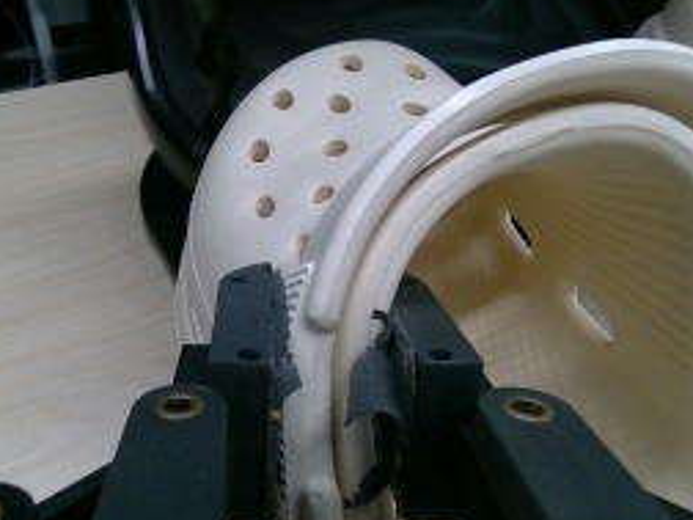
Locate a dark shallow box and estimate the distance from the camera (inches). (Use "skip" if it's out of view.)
skip
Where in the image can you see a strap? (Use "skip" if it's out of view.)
(510, 92)
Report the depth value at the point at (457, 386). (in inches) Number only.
3.0
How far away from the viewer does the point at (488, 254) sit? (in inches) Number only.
7.8
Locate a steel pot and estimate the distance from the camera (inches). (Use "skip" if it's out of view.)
skip
